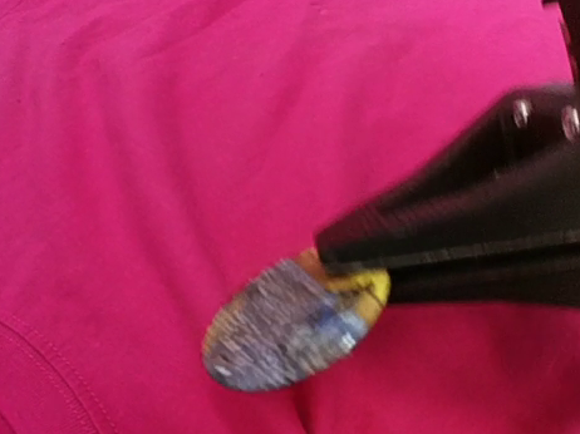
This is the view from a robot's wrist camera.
I'd like the real length of the brooch, please. Give it in centimeters. Number only.
4.0
Give the depth of the brooch relative to the camera. Give it in centimeters. Number only.
8.4
